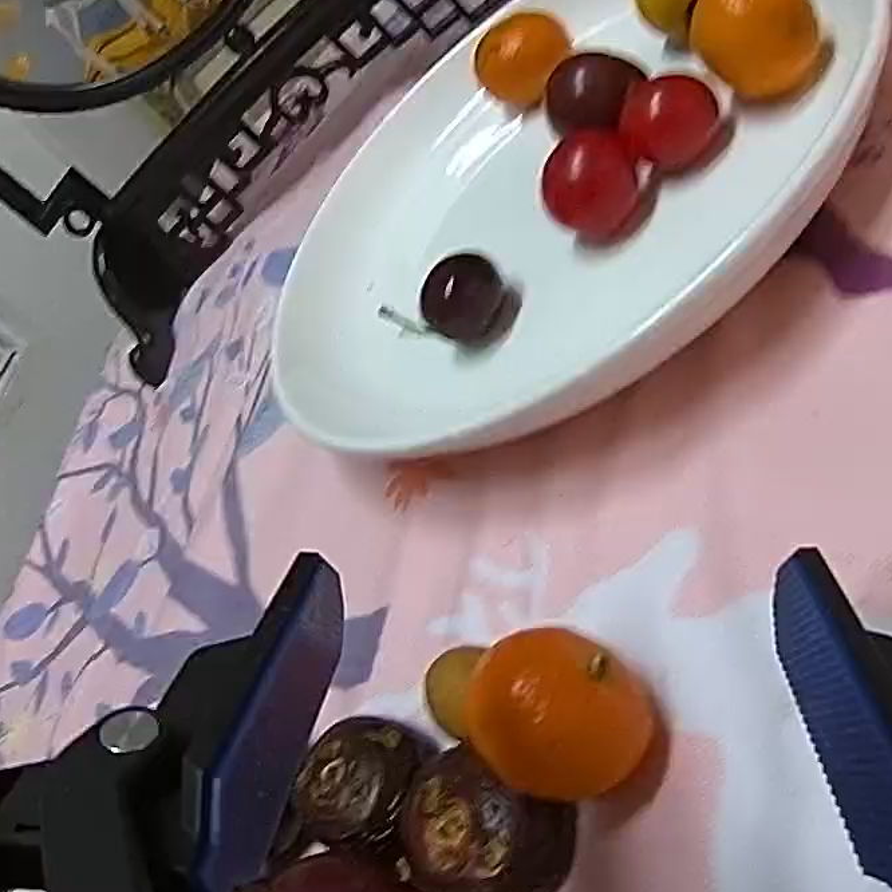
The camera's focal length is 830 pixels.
Prompt: Could a parallel gripper set to 8 cm close around the red tomato at pixel (587, 185)?
Response: yes

